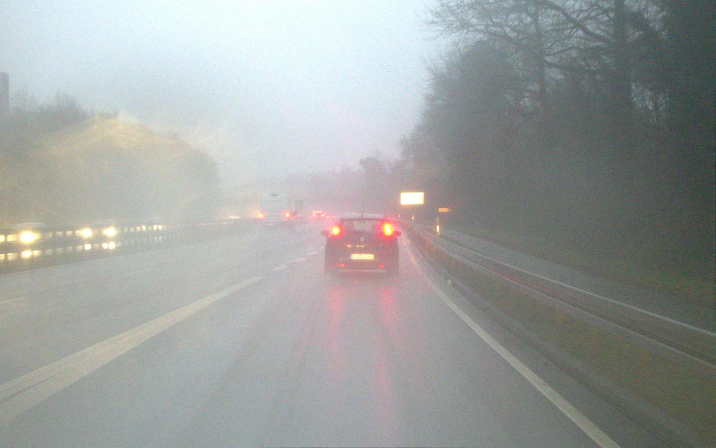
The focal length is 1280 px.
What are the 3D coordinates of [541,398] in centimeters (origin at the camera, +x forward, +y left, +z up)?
(1093, -159, -152)

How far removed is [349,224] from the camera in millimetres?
27390

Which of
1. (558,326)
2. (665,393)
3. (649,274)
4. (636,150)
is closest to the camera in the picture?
(665,393)

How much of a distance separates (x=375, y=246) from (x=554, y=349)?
1354 cm

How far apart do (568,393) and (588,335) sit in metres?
4.16

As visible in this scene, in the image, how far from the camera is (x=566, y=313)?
17.5 m

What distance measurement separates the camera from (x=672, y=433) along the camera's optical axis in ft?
28.4

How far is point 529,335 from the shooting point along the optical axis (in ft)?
51.4

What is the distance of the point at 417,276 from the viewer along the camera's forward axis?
27283 millimetres

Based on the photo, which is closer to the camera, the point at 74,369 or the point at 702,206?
the point at 74,369

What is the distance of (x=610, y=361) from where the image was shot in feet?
39.7

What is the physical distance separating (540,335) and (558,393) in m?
4.70

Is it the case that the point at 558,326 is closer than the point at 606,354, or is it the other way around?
the point at 606,354

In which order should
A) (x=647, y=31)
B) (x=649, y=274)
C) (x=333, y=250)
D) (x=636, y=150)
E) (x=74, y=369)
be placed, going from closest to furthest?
(x=74, y=369), (x=333, y=250), (x=649, y=274), (x=647, y=31), (x=636, y=150)

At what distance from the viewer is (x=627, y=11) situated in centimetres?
4570

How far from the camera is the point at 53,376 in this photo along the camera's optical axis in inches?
457

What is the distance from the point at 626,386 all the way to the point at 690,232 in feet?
74.0

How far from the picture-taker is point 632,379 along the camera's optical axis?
11093mm

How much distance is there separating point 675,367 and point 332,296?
51.9 ft

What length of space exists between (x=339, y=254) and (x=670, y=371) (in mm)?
16229

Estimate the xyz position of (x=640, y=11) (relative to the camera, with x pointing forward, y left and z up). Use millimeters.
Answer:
(45585, -10161, 7378)

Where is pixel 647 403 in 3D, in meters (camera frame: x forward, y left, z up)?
(9.86, -2.25, -1.41)

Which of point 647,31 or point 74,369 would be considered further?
point 647,31
